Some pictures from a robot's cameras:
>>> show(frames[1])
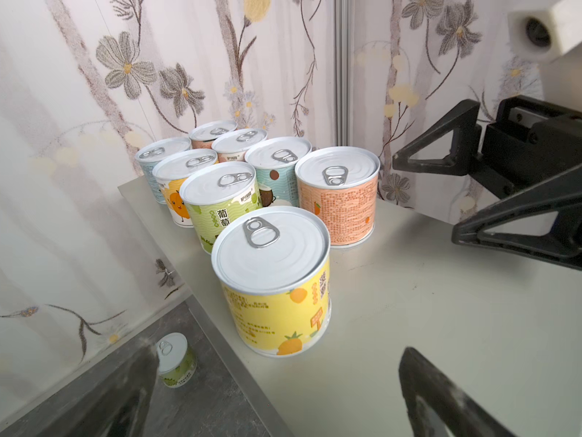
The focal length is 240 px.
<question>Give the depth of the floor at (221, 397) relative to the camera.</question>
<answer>18.0 in</answer>
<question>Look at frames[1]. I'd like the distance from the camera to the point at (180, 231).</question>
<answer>11.1 in</answer>
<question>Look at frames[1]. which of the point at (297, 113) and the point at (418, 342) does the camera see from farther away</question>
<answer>the point at (297, 113)</answer>
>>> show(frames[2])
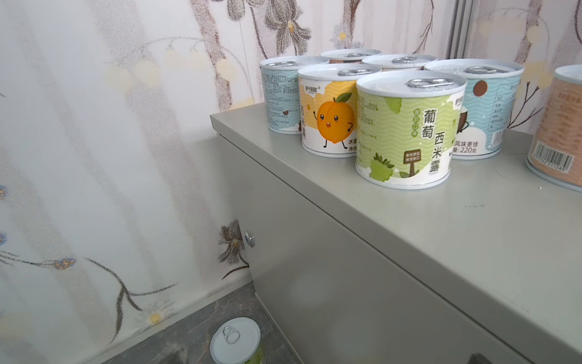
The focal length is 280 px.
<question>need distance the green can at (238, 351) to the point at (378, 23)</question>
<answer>26.4 in</answer>
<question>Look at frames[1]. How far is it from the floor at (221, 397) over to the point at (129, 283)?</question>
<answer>13.2 in</answer>
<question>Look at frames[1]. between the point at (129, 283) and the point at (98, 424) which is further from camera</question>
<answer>the point at (129, 283)</answer>
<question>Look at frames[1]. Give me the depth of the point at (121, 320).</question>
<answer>23.3 in</answer>
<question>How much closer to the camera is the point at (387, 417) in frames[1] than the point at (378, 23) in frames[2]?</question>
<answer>19.8 in</answer>
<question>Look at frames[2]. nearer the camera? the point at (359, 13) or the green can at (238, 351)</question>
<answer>the green can at (238, 351)</answer>
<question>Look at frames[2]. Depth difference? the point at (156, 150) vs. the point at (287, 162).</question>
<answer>9.5 in</answer>
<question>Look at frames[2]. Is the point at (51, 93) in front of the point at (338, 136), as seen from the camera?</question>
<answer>nope</answer>
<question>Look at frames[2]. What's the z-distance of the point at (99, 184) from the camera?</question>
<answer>18.2 in</answer>
